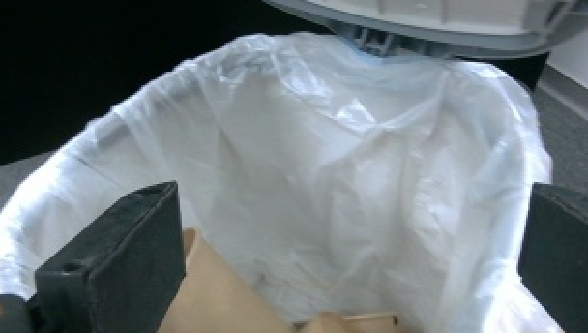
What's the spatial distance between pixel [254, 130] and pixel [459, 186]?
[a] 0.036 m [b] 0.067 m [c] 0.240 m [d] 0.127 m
d
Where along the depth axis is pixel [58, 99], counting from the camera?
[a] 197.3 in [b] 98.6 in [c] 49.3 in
c
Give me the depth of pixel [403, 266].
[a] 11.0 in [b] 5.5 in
a
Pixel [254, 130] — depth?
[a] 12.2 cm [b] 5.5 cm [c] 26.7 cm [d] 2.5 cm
c
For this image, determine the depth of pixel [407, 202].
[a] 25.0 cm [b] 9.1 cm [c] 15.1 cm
a
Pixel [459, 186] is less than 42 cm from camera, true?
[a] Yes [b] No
a
